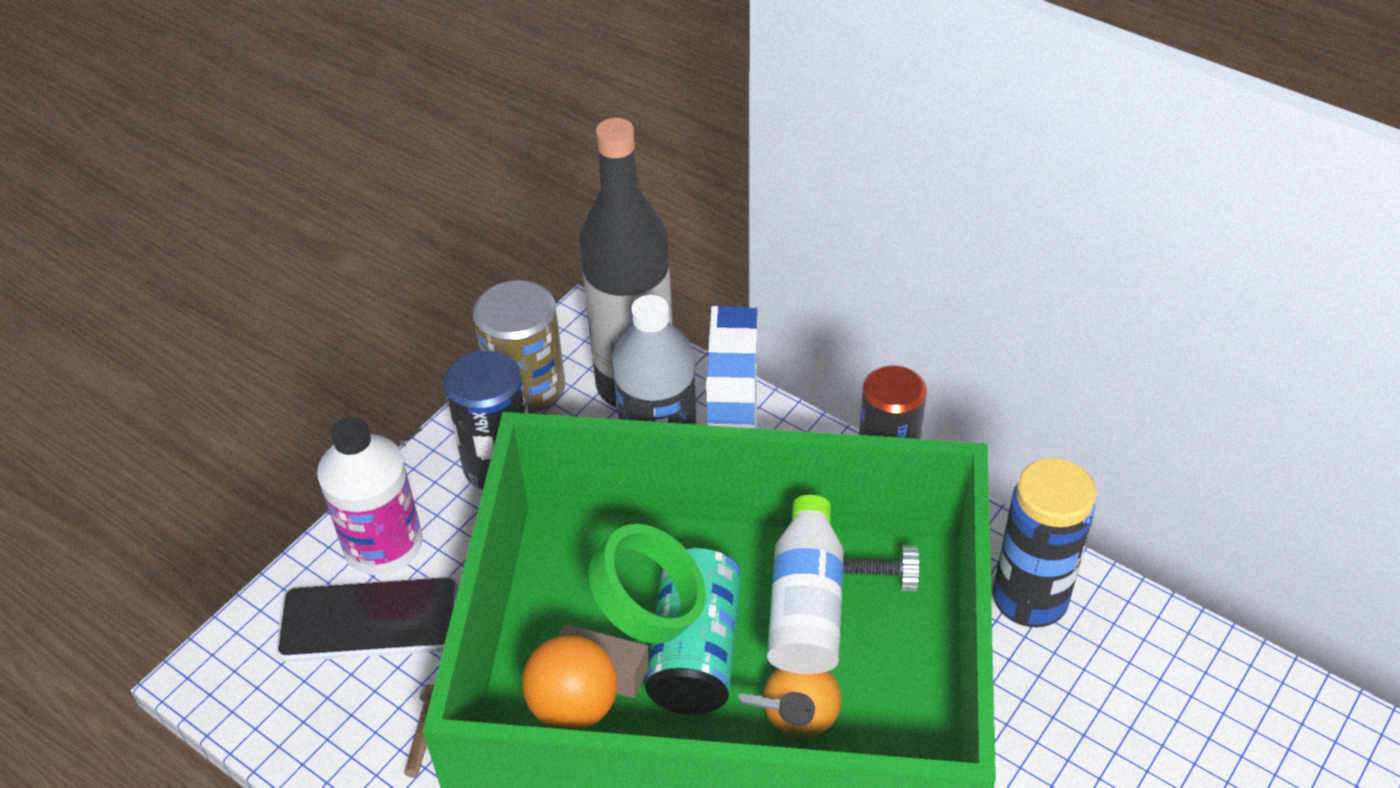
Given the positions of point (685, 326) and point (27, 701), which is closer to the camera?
point (27, 701)

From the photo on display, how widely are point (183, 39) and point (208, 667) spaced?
2327mm

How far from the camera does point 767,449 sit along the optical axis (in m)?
1.267

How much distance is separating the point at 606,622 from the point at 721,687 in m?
0.140

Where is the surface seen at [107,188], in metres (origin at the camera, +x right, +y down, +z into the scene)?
(-1.132, -0.393, 2.945)

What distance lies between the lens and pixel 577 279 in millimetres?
2750

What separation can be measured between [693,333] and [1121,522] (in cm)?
103.8

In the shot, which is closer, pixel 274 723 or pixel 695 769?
pixel 695 769

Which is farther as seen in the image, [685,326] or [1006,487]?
[685,326]

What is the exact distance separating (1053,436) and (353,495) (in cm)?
85.5

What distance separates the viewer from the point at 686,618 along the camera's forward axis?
1.168m

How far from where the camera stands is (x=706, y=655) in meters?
1.186

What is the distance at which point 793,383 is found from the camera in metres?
2.001

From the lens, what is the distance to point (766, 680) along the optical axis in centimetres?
124.2

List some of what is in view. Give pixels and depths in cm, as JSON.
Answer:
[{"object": "key", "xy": [786, 706], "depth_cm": 115.5}, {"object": "bolt", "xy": [889, 567], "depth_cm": 128.4}]

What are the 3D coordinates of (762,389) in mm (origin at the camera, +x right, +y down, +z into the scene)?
(59, -4, 1456)

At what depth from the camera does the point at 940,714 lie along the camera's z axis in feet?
3.997

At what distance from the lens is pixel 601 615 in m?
1.287
